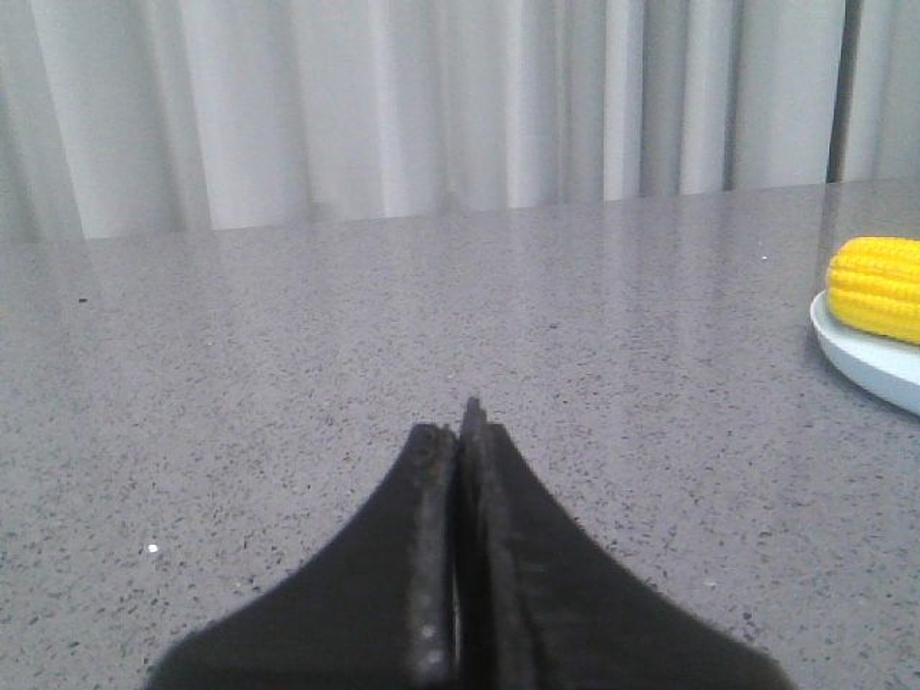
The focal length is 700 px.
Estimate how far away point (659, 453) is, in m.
0.296
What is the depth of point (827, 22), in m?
0.715
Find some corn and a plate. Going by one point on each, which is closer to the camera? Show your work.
Corn: at (873, 273), depth ≈ 36.3 cm
Plate: at (880, 373), depth ≈ 31.1 cm
Compare the depths: 31.1 < 36.3
Closer to the camera: plate
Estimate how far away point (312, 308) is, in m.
0.494
